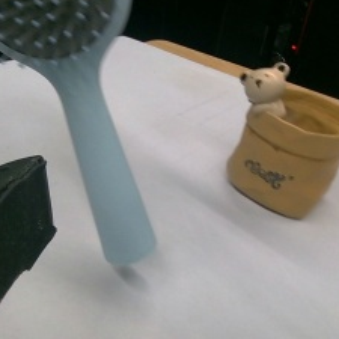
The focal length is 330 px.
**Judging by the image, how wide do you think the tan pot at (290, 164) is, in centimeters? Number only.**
7.2

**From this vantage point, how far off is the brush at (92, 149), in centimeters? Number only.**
16.3

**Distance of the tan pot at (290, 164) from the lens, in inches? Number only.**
9.0

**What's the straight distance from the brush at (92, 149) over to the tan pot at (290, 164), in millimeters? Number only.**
136

